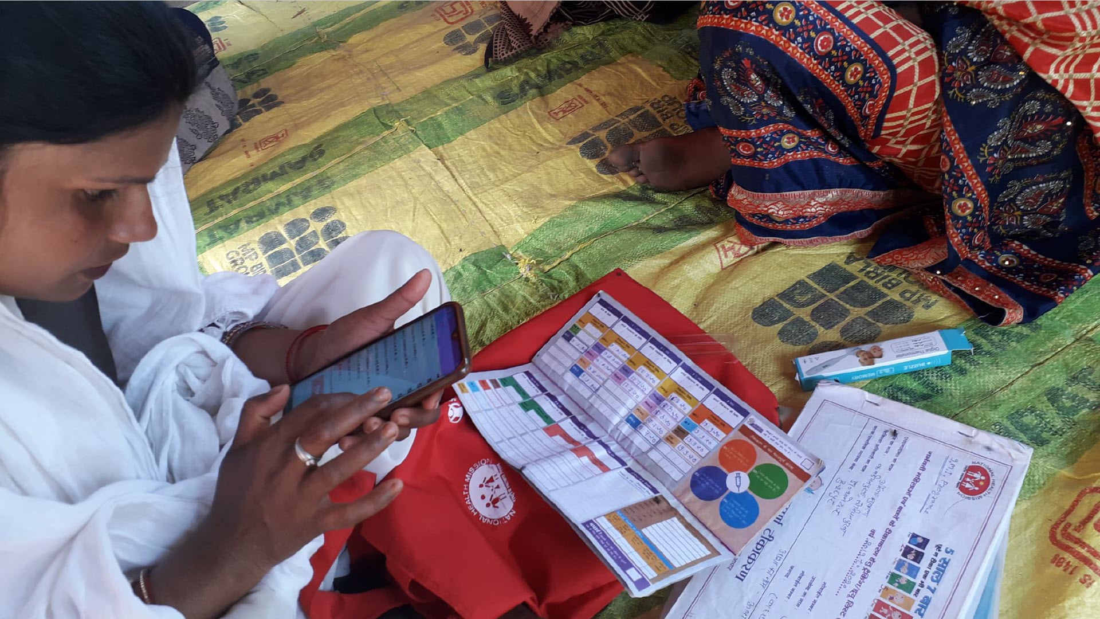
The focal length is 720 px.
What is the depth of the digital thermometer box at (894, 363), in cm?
91.6
